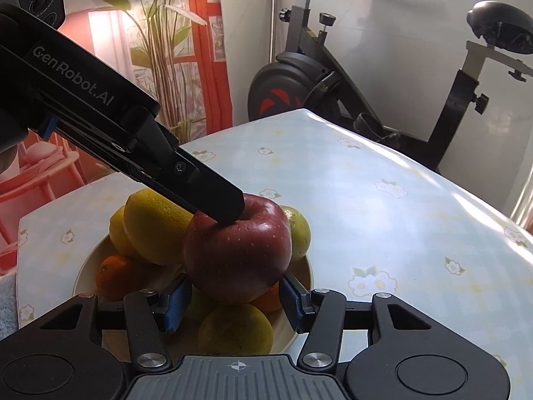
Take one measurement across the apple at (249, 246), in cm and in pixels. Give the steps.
Real size ≈ 5.1 cm
Edge pixels: (186, 272), (290, 230)
Apparent size = sqrt((290 - 186)^2 + (272 - 230)^2) = 112 px
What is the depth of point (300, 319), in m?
0.094
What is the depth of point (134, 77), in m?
0.637
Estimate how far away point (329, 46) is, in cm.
100.2
